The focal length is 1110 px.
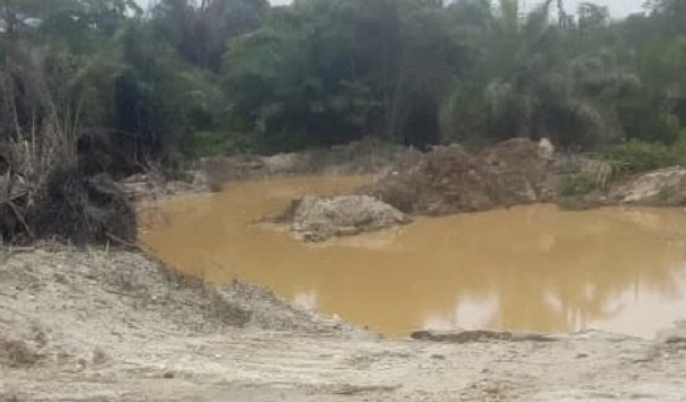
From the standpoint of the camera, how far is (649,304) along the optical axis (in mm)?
13858

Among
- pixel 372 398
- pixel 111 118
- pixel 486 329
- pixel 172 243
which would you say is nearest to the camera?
pixel 372 398

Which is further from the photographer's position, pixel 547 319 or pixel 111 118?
pixel 111 118

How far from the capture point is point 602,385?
26.7 ft

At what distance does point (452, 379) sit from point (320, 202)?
1310 centimetres

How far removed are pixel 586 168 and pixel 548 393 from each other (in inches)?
670

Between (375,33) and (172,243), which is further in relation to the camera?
(375,33)

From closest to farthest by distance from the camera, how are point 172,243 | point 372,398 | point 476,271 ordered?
1. point 372,398
2. point 476,271
3. point 172,243

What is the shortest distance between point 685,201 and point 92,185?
12.8 m

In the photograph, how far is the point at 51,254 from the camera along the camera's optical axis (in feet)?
42.3

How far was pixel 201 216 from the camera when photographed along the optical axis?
83.6 ft

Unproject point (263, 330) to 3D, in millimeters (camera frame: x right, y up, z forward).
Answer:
(-794, -1293, 11052)

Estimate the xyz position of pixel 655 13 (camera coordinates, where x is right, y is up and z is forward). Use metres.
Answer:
(12.07, 7.24, 42.64)

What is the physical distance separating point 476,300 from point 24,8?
20.7 m

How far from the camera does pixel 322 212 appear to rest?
21.0m

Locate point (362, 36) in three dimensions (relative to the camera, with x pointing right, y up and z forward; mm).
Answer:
(589, 5093, 34192)

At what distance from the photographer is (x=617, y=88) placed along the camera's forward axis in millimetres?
30668

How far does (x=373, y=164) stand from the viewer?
33.3m

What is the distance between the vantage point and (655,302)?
45.6 ft

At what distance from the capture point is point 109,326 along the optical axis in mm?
10443

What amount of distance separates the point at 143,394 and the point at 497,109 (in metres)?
22.8

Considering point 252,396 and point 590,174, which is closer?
point 252,396

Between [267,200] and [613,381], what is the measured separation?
793 inches
